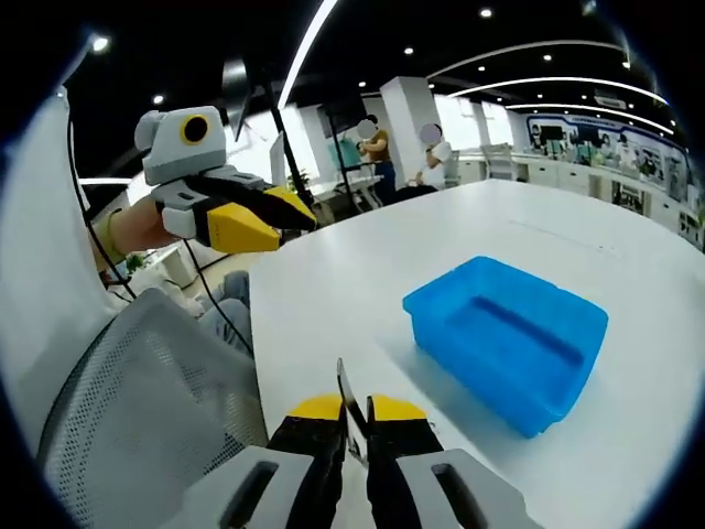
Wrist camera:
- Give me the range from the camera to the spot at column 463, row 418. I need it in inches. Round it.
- 6 in
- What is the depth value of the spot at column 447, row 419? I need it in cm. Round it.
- 15 cm
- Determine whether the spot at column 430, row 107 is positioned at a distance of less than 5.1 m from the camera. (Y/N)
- Y
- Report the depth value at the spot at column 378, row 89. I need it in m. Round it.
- 3.46 m
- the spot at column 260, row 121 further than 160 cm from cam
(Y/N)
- Y
